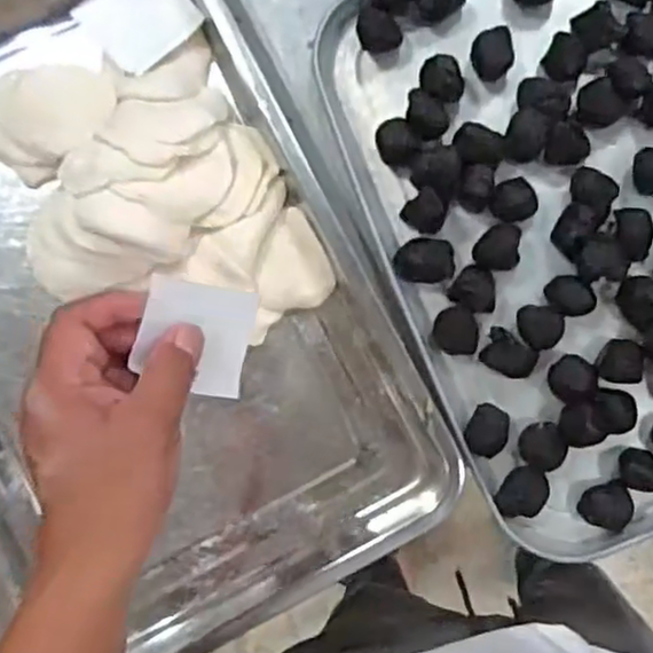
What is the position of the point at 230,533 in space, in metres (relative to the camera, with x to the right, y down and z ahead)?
(-0.064, 0.148, 0.563)

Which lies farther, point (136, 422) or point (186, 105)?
point (186, 105)

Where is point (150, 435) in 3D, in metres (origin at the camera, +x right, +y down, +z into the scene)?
(-0.085, 0.055, 0.406)

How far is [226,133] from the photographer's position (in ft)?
1.855

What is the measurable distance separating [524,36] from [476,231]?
158mm

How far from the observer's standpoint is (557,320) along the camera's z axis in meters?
0.517

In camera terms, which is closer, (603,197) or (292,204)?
(603,197)

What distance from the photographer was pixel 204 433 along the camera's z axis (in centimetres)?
58.2

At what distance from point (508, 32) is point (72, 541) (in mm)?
434

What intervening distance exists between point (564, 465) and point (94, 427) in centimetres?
31.7

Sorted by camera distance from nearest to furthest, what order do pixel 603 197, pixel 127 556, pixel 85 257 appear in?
pixel 127 556 < pixel 603 197 < pixel 85 257

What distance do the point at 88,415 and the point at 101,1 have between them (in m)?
0.354

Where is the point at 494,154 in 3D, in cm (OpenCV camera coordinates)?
(12.3, -12.6, 53.1)

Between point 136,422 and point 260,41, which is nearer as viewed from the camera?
point 136,422

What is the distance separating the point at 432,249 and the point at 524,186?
0.083 m

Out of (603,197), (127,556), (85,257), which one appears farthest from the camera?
(85,257)

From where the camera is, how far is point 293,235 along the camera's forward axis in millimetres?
558

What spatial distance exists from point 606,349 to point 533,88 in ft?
0.651

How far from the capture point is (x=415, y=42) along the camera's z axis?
0.568m

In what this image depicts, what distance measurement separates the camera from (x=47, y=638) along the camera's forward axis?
38.4 centimetres

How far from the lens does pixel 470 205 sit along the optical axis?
1.790 feet

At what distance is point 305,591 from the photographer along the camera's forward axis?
50.7 centimetres

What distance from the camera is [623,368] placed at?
499 millimetres
